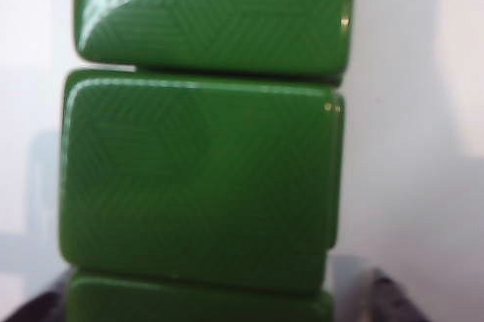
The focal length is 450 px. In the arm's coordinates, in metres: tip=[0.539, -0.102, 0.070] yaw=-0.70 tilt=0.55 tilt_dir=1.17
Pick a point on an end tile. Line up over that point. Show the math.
End tile: pixel (200, 315)
Spot straight below the gripper: (222, 285)
Gap right in the picture ≈ 0.003 m
Gap up in the picture ≈ 0.005 m (as if seen from straight overhead; perspective puts the point's pixel below the landing spot)
Picture right, in the arm's axes = (cos(yaw), sin(yaw)) = (cos(-0.70), sin(-0.70)) = (0.765, -0.644)
Picture up, in the arm's axes = (-sin(yaw), cos(yaw)) = (0.644, 0.765)
Move = gap right × picture right + gap up × picture up = 0.003 × (0.765, -0.644) + 0.005 × (0.644, 0.765) = (0.006, 0.002) m
Goal = tip + move = (0.539, -0.102) + (0.006, 0.002) = (0.545, -0.100) m
Length of the move = √(0.006² + 0.002²) = 0.006 m
Lined up before the move (within 0.02 m)? 0.006 < 0.02, so yes
